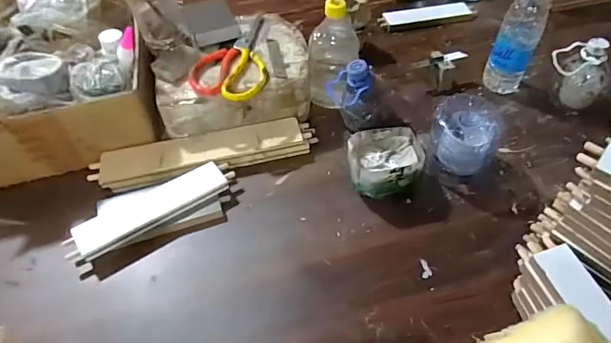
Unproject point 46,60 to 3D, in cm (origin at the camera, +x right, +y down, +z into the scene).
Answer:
(-33.6, -14.7, 61.3)

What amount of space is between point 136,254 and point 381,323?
1.045 ft

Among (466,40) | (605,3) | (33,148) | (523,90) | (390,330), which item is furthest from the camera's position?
(605,3)

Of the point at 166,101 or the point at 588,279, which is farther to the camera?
the point at 166,101

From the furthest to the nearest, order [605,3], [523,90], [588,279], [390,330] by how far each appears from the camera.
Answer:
[605,3]
[523,90]
[390,330]
[588,279]

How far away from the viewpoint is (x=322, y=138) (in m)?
0.70

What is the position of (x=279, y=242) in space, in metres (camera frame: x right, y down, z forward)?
(-0.033, 0.095, 0.601)

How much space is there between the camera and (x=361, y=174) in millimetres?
591

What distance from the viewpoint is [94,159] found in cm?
67.1

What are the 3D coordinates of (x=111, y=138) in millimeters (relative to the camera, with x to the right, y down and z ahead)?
(-271, -47, 655)

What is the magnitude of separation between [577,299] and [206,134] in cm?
52.5

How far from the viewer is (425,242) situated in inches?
23.03

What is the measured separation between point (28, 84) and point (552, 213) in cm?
64.8

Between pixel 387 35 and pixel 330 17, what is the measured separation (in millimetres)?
284

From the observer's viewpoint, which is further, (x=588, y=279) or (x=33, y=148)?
(x=33, y=148)

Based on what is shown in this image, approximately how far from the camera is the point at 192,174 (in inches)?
25.11

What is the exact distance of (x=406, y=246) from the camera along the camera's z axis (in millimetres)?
582

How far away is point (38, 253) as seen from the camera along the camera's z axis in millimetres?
601

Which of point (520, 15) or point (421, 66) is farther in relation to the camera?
point (421, 66)

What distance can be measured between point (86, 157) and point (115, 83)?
0.13m

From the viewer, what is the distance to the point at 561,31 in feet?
2.84

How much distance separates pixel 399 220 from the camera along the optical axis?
0.61 m

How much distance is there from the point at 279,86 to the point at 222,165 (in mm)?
141
